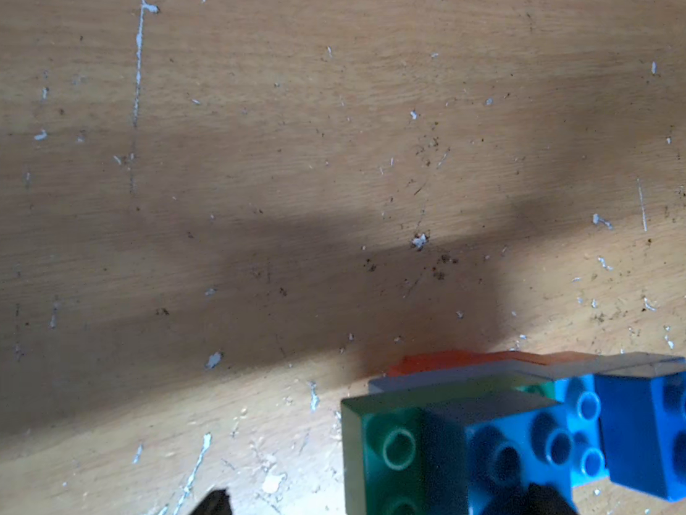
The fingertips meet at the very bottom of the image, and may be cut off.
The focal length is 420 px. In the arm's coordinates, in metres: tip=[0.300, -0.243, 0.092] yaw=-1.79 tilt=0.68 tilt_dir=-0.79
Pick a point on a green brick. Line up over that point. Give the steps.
Green brick: at (383, 470)
Where the gripper would land: (368, 507)
Error right in the image ≈ 0.003 m
Error up in the image ≈ 0.008 m
Image right, in the arm's axes = (cos(yaw), sin(yaw)) = (cos(-1.79), sin(-1.79)) = (-0.217, -0.976)
Image up, in the arm's axes = (-sin(yaw), cos(yaw)) = (0.976, -0.217)
Move = error right × image right + error up × image up = 0.003 × (-0.217, -0.976) + 0.008 × (0.976, -0.217) = (0.007, -0.005) m
New position = tip + move = (0.300, -0.243) + (0.007, -0.005) = (0.307, -0.248) m
Distance to move = √(0.007² + (-0.005)²) = 0.009 m
Lined up before moving (within 0.02 m)? 0.009 < 0.02, so yes
